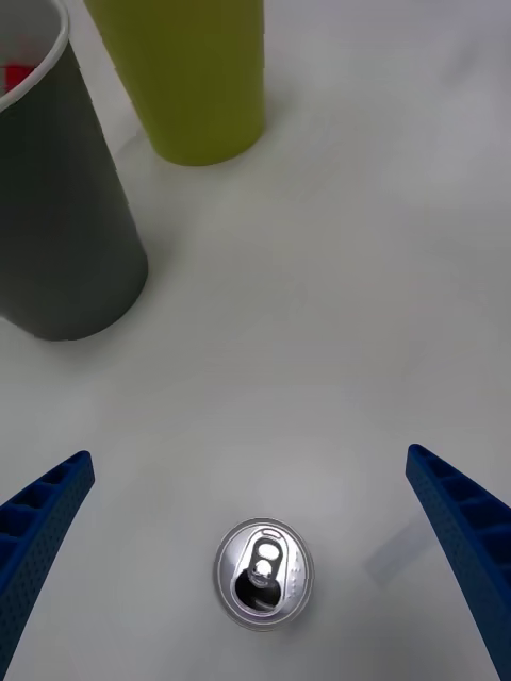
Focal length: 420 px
### Given 74 centimetres, is pixel column 233, row 474 nearer the camera than that? Write 1 for yes and 0 for no.
1

### Estimate depth: pixel column 342, row 251. Roughly is fine.
44 centimetres

### Depth estimate for pixel column 139, row 452, please. Roughly is fine.
36 centimetres

### How far from the camera would you say pixel column 88, row 319 is? Roughly is fine.
40 centimetres

### Please determine whether pixel column 371, row 557 is closer to the camera than pixel column 25, row 85. Write 1 for yes and 0 for no.
0

### If I'm looking through this camera, how far away is pixel column 149, row 127? Roughly is fine.
51 centimetres

